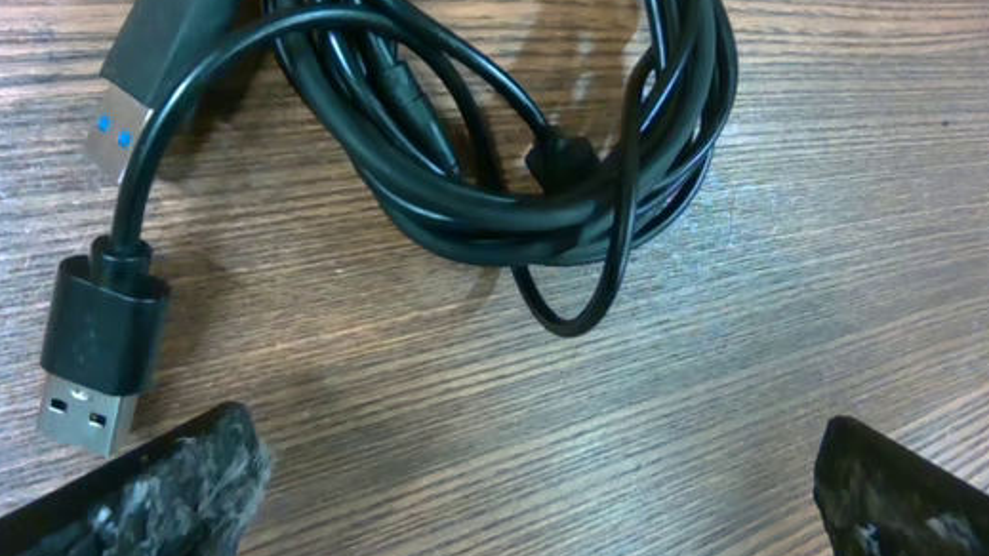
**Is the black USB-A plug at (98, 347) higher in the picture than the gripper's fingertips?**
Yep.

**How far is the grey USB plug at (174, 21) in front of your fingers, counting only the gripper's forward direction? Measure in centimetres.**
In the pointing direction, the distance still to close between the jaws and the grey USB plug at (174, 21) is 2.2 centimetres.

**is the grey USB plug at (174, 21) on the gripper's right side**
Nope.

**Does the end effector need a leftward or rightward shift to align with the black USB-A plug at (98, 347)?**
Compared with the jaws, the black USB-A plug at (98, 347) is off to the left.

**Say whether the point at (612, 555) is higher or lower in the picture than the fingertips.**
The point at (612, 555) is lower in the picture.

